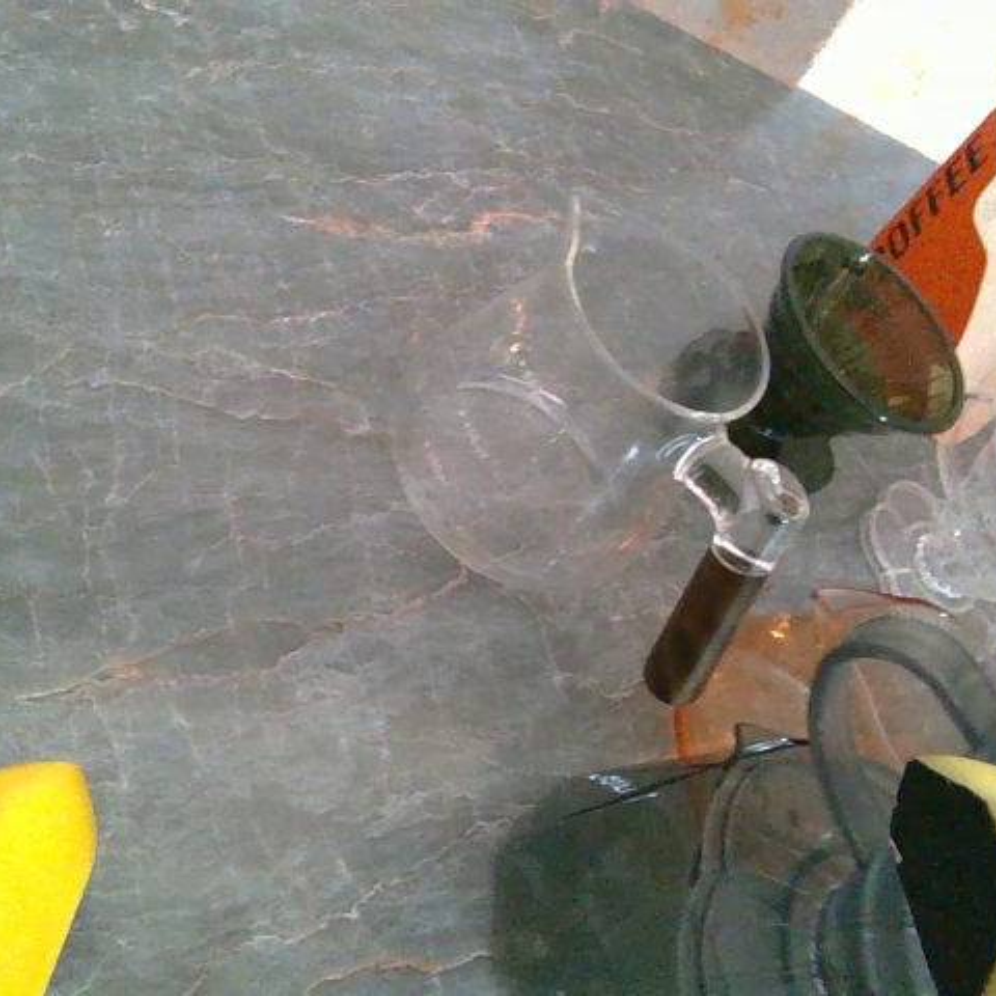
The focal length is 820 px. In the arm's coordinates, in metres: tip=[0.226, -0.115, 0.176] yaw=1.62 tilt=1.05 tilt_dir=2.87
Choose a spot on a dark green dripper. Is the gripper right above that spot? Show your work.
Dark green dripper: pixel (866, 364)
Spot straight below the gripper: (207, 894)
Gap right in the picture ~ 0.264 m
Gap up in the picture ~ 0.237 m
Picture right, in the arm's axes = (cos(yaw), sin(yaw)) = (cos(1.62), sin(1.62)) = (-0.049, 0.999)
Picture up, in the arm's axes = (-sin(yaw), cos(yaw)) = (-0.999, -0.049)
Move = gap right * picture right + gap up * picture up = 0.264 * (-0.049, 0.999) + 0.237 * (-0.999, -0.049) = (-0.250, 0.252) m
Target = tip + move = (0.226, -0.115) + (-0.250, 0.252) = (-0.024, 0.137) m
Length of the move = sqrt((-0.250)**2 + 0.252**2) = 0.355 m
Lined up (within 0.02 m)? 0.355 >= 0.02, so no
